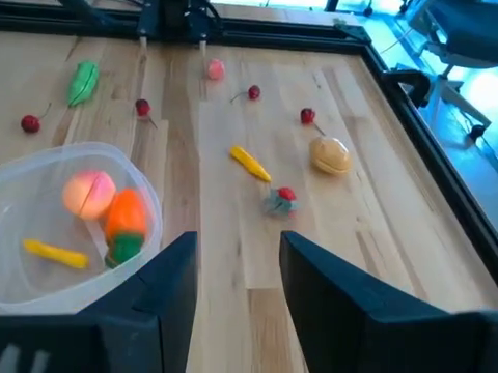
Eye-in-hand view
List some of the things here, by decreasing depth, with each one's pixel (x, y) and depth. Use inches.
- pink toy: [216, 70]; 21.5 in
- red toy cherry: [307, 115]; 19.6 in
- green toy pea pod: [85, 79]; 19.3 in
- red toy cherry: [142, 106]; 18.6 in
- yellow toy: [239, 153]; 17.2 in
- red toy cherry: [30, 124]; 17.0 in
- toy bread bun: [329, 155]; 16.7 in
- red toy cherry: [286, 193]; 14.9 in
- pink orange toy peach: [87, 195]; 13.0 in
- orange toy carrot: [127, 209]; 13.0 in
- yellow toy: [74, 259]; 12.8 in

